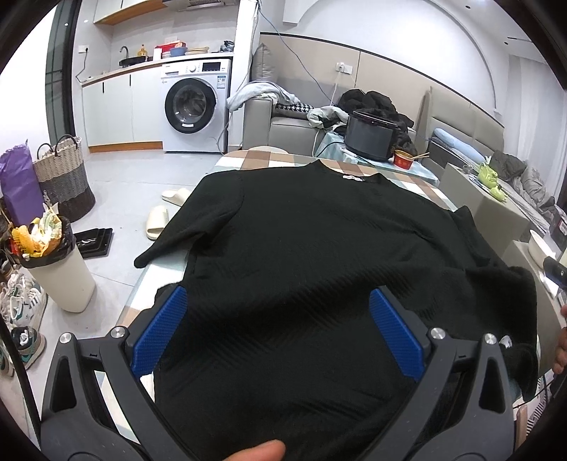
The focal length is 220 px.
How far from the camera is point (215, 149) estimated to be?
2059mm

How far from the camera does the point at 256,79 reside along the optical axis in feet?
5.641

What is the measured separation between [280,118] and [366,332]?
189.6 centimetres

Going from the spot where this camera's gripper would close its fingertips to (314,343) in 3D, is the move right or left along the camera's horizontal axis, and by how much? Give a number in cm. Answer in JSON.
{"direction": "right", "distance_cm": 4.4}

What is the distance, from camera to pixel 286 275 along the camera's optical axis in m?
0.287

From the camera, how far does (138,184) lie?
1.513m

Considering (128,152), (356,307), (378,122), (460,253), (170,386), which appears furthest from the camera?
(128,152)

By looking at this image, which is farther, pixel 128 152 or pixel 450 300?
pixel 128 152

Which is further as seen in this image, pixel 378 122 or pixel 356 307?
pixel 378 122

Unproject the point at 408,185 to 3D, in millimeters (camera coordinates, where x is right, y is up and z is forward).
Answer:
(463, 140, 655)

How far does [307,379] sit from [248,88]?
1.862 metres

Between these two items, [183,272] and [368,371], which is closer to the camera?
[368,371]

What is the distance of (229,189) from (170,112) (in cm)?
183.8

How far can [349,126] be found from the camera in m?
1.172

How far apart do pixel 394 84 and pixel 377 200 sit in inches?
103.78

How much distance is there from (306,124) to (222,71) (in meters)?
0.905

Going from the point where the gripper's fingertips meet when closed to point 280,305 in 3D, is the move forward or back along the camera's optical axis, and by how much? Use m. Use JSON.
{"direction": "forward", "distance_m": 0.093}

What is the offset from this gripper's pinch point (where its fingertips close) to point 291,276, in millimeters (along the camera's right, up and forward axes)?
(23, -33, 154)

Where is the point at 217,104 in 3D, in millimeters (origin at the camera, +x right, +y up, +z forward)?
(-529, 1112, 1757)

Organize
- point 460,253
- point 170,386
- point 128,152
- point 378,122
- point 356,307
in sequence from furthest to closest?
1. point 128,152
2. point 378,122
3. point 460,253
4. point 356,307
5. point 170,386

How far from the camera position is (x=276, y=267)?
30.0cm

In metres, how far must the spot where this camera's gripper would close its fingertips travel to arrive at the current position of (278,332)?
0.119

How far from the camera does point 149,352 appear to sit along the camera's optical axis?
65mm

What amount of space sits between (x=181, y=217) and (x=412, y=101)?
10.325ft

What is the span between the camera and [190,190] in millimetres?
1504

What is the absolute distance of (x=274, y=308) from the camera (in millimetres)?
221

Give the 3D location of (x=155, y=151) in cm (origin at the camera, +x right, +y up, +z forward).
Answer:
(-133.3, 82.9, 210.3)
